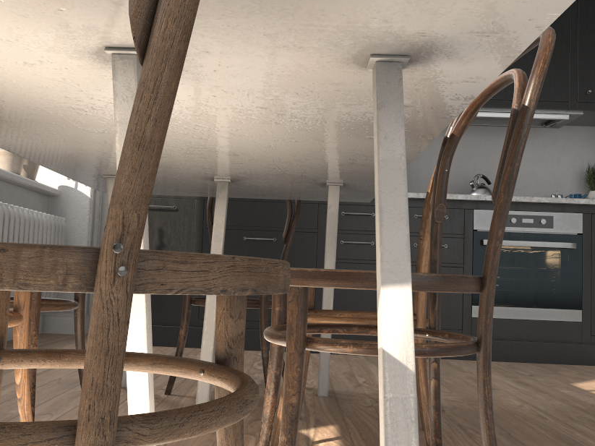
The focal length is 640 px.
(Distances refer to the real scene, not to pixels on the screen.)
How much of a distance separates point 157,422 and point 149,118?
0.66 feet

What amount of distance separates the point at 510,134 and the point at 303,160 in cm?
73

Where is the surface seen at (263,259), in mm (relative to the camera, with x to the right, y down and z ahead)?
(-27, 29, 504)

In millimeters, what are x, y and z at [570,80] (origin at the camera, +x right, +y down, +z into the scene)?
(1684, -878, 4041)

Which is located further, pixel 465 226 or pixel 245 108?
pixel 465 226

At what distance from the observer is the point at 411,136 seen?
55.2 inches

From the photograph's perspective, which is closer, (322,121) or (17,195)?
(322,121)

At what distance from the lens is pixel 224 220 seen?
2070 mm

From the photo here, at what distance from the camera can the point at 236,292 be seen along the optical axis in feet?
1.54

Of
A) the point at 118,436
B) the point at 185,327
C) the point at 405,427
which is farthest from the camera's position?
the point at 185,327

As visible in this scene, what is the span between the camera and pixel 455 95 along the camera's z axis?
1090mm

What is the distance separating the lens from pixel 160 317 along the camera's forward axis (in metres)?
3.71

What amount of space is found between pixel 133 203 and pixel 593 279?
3.82 m

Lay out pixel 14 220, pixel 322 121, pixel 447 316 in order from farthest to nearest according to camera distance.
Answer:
pixel 447 316 > pixel 14 220 > pixel 322 121

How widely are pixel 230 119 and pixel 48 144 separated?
0.61 m

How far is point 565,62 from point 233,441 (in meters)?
3.98

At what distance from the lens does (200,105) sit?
3.93ft

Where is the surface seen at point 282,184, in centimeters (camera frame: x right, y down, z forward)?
(-5, -13, 220)

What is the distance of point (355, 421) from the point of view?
6.48 feet

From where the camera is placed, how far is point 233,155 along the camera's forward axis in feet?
5.54

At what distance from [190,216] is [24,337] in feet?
8.00

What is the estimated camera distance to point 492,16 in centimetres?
76

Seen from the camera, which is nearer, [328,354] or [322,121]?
[322,121]
